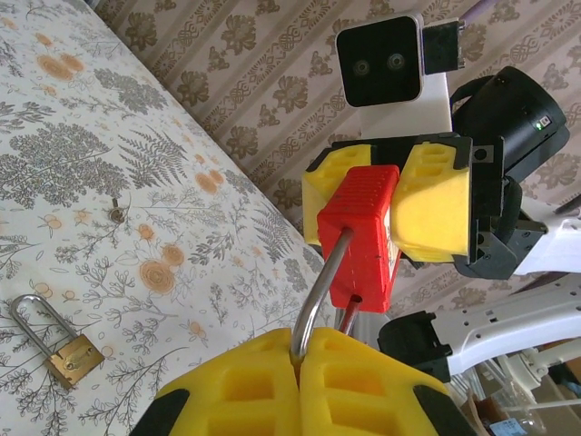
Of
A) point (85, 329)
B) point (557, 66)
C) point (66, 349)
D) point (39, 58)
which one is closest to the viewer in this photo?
point (66, 349)

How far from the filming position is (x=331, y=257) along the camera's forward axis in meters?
0.099

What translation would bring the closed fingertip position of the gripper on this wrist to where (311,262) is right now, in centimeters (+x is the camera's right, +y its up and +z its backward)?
(3.2, -4.7, -56.9)

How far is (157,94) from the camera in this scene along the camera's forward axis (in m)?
0.606

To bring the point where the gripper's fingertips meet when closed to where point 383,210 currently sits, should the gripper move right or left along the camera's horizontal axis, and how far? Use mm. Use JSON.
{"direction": "right", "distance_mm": 26}

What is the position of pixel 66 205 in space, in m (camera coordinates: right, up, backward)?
(-0.214, 0.012, -0.331)

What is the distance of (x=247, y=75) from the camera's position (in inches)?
26.07

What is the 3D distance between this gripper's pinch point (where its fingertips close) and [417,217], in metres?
0.064

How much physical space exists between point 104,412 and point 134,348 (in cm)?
5.5

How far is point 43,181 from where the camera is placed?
12.89 inches

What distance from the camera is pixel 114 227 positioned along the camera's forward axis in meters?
0.359

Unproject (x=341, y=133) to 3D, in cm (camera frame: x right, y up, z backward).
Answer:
(9.1, 15.9, -66.6)

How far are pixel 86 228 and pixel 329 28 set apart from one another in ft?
1.657

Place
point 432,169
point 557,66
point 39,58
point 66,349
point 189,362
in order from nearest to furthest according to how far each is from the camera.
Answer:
point 432,169 < point 66,349 < point 189,362 < point 39,58 < point 557,66

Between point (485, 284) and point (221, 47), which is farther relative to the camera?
point (485, 284)

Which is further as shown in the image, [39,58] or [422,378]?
[39,58]

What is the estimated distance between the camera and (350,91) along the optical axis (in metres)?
0.195

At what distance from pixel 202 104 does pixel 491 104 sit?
22.73 inches

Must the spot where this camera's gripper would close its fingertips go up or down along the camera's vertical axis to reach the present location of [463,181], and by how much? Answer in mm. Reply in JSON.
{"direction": "up", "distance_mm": 48}

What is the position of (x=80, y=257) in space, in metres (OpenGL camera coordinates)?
(-0.188, -0.034, -0.309)

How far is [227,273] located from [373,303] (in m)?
0.350

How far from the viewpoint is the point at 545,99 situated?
22.7cm

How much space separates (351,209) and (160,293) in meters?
0.294

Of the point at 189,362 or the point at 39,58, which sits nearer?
the point at 189,362

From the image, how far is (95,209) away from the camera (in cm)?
35.4

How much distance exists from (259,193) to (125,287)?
373mm

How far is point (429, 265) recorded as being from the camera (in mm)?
732
